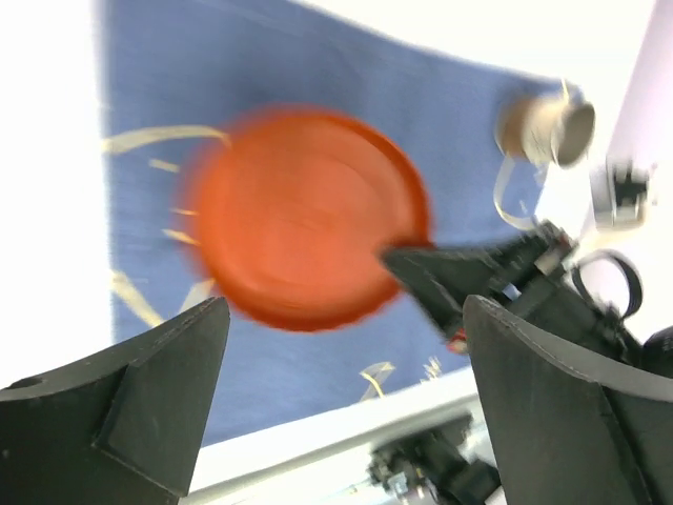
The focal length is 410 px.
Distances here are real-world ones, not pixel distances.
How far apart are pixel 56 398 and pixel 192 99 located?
28.5 centimetres

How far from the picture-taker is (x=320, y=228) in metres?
0.315

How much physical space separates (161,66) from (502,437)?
0.304m

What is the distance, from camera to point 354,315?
13.08 inches

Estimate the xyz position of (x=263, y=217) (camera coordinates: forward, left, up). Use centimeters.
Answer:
(30.0, 5.7, 2.6)

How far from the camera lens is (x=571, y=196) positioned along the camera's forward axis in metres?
0.621

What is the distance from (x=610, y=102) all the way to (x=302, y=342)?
1.822ft

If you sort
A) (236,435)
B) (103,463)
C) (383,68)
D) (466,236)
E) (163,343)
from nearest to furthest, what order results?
(103,463)
(163,343)
(383,68)
(236,435)
(466,236)

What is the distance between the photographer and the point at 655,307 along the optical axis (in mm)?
628

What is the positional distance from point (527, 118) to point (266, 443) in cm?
47.2

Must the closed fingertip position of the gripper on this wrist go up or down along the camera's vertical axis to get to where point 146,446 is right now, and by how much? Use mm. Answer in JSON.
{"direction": "down", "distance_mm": 24}

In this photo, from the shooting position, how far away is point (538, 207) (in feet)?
1.921

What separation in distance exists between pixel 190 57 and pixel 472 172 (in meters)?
0.331

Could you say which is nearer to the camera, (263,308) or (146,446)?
(146,446)

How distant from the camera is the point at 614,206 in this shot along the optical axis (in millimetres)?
224

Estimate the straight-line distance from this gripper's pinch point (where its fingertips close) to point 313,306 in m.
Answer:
0.187

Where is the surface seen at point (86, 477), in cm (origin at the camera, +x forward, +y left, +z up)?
(7.1, 4.5, -3.9)

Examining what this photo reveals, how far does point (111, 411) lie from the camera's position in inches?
3.03

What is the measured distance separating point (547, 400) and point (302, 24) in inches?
13.00

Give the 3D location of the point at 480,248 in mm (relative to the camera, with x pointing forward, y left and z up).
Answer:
(273, -92, 3)

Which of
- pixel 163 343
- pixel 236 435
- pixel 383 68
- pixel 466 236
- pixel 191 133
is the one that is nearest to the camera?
pixel 163 343

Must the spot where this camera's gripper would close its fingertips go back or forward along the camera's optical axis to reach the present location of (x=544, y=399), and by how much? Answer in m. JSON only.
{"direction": "back", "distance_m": 0.061}

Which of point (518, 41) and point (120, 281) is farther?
point (518, 41)

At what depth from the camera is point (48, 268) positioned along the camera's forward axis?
296mm

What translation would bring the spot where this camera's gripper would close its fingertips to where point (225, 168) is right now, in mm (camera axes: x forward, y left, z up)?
(124, 78, 75)

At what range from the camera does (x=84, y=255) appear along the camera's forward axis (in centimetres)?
30.6

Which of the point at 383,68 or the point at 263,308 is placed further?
the point at 383,68
